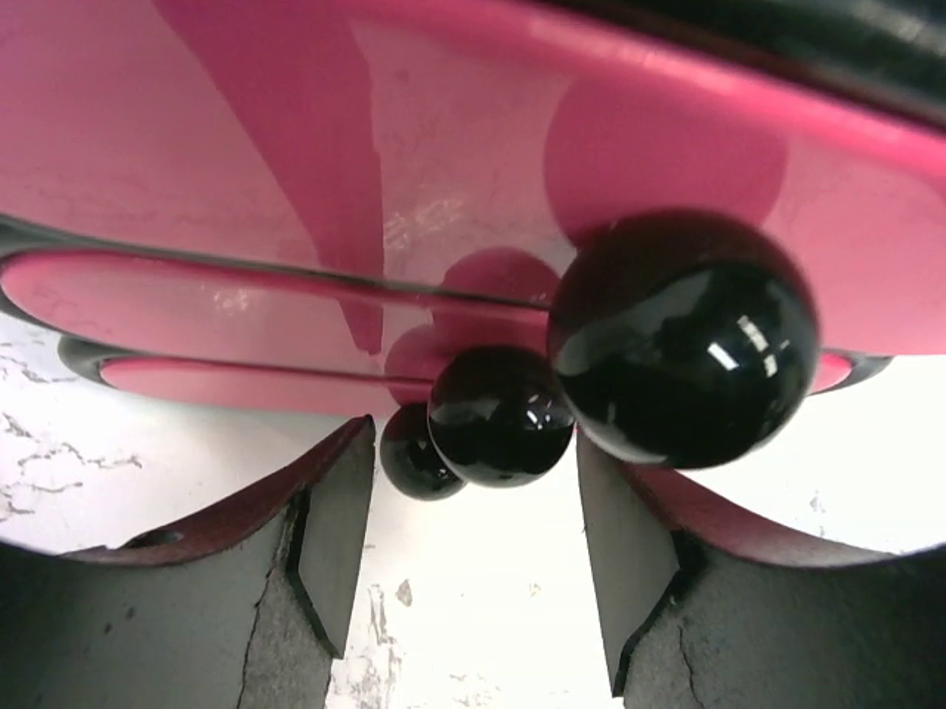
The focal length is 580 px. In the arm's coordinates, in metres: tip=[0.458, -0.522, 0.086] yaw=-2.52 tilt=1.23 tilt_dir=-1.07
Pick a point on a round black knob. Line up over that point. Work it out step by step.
Round black knob: at (685, 324)
Where the gripper would land: (475, 429)
Error right in the image ≈ -0.007 m, after correcting for the viewing angle (in raw pixels, the point is right of the landing spot)
Error up in the image ≈ -0.008 m, after correcting for the viewing angle (in raw pixels, the point is above the landing spot)
Image right, in the arm's axes = (cos(yaw), sin(yaw)) = (cos(-2.52), sin(-2.52)) = (-0.813, -0.582)
Image up, in the arm's axes = (-sin(yaw), cos(yaw)) = (0.582, -0.813)
Move = error right · image right + error up · image up = -0.007 · (-0.813, -0.582) + (-0.008) · (0.582, -0.813) = (0.001, 0.011) m
Goal = tip + move = (0.458, -0.522) + (0.001, 0.011) = (0.459, -0.511) m
Length of the move = √(0.001² + 0.011²) = 0.011 m
Lined up before moving (within 0.02 m)? 0.011 < 0.02, so yes
